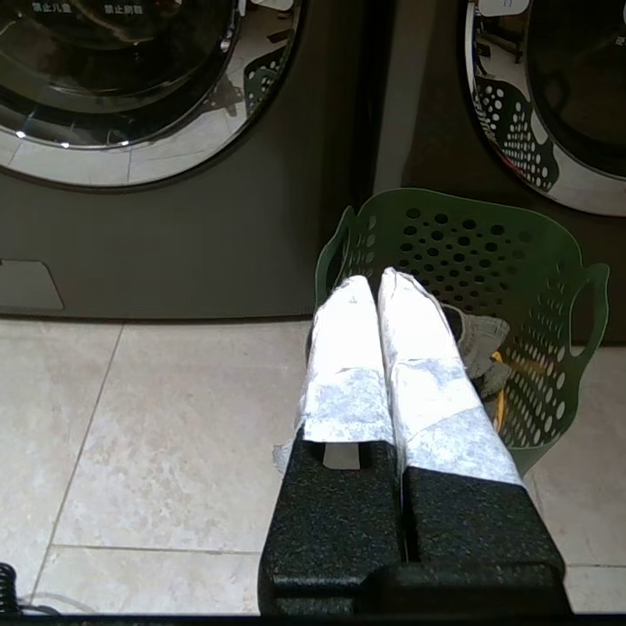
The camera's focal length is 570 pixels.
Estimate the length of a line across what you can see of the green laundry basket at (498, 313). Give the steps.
Physical size ~ 35.2 cm
Edges: (366, 203), (579, 380)
Size in the image = sqrt((579 - 366)**2 + (380 - 203)**2) = 277 px
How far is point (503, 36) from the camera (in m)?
0.625
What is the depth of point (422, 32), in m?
0.641
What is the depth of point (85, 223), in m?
0.820
